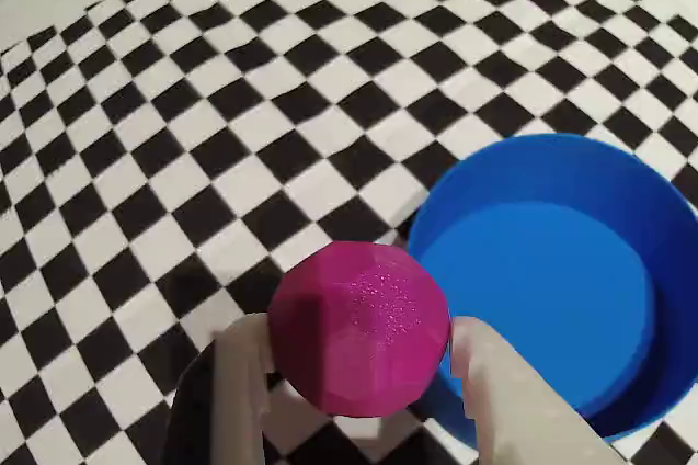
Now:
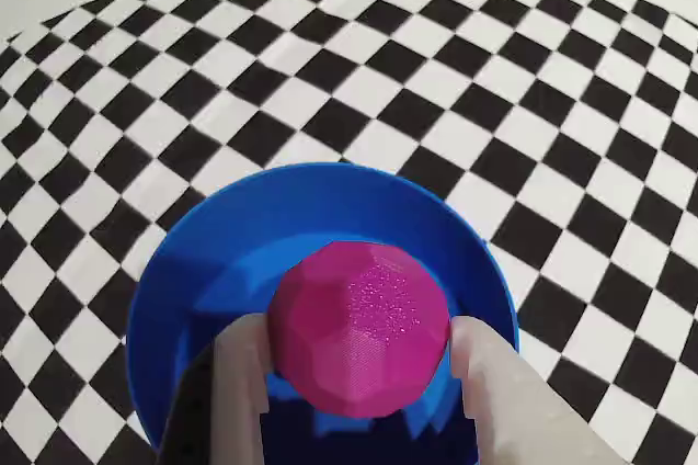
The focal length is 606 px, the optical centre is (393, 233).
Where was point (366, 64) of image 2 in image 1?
[594, 78]
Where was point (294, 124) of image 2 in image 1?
[533, 111]
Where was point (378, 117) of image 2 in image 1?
[603, 124]
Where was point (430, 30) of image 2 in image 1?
[643, 64]
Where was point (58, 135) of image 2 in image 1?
[296, 64]
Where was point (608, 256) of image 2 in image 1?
out of view
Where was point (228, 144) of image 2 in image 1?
[476, 113]
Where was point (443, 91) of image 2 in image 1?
[652, 116]
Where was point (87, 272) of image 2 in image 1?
[321, 191]
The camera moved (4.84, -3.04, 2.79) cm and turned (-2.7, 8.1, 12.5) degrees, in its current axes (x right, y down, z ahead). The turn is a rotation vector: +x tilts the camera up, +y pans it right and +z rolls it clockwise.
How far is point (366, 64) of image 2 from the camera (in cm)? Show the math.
In image 1: (594, 78)
Lens distortion: too large to triangulate
Estimated depth ≈ 23.6 cm
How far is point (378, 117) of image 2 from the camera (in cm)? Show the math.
In image 1: (603, 124)
Lens distortion: too large to triangulate
Estimated depth ≈ 22.3 cm
